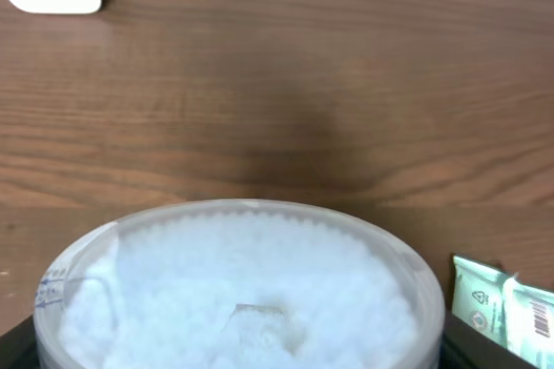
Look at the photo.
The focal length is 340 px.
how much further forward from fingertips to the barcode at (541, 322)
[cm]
Approximately 11.2 centimetres.
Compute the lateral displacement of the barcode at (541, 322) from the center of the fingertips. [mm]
Right 226 millimetres.
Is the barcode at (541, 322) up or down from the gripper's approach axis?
Down.
